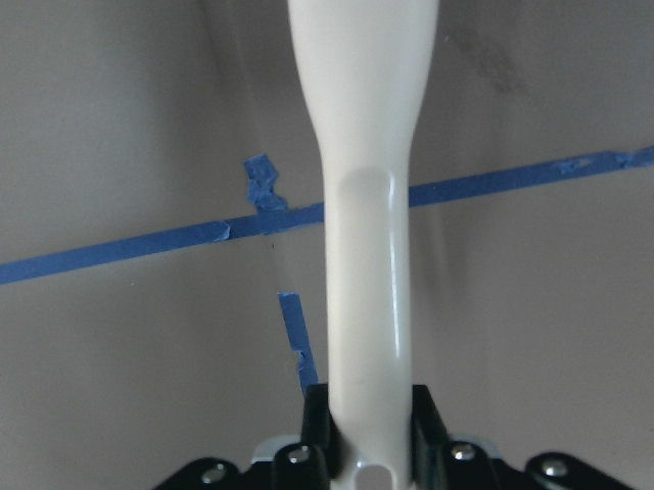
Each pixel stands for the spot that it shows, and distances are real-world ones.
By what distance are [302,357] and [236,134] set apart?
0.117 metres

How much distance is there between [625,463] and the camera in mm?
276

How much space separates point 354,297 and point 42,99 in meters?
0.160

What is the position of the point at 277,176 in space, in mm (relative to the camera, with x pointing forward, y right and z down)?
(210, -23, -31)

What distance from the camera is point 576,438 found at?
0.268 metres

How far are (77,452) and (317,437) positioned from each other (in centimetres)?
21.0

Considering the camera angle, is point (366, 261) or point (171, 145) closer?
point (366, 261)

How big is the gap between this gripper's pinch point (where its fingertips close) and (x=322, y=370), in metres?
0.090

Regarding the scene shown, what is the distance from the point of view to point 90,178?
20.9 cm

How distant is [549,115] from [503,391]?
14.4 centimetres

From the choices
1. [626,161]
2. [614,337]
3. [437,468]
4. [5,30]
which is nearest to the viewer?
[437,468]

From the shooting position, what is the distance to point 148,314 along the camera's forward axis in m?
0.235

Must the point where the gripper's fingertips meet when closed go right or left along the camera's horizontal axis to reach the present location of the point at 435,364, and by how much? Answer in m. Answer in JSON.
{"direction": "right", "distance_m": 0.043}

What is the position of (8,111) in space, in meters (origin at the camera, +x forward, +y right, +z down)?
(0.199, -0.135, -0.057)

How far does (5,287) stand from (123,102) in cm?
11.1

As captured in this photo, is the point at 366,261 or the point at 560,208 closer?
the point at 366,261

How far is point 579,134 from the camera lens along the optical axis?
204mm

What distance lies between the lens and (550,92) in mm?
197

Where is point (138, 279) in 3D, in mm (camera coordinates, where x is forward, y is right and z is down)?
(228, -92, 16)

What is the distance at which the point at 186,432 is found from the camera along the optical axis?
0.263m

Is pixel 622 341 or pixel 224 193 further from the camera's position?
pixel 622 341

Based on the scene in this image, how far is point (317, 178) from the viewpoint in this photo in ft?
0.689

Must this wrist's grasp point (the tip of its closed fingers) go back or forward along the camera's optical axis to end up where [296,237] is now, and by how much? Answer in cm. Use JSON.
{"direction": "forward", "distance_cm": 6.0}

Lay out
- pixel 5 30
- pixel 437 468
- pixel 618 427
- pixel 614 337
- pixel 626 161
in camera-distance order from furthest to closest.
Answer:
pixel 618 427 > pixel 614 337 > pixel 626 161 > pixel 5 30 > pixel 437 468

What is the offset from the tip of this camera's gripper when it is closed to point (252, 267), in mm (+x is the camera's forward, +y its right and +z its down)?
(66, -49, -47)

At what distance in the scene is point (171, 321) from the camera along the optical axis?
23.6cm

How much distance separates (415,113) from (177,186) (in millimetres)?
117
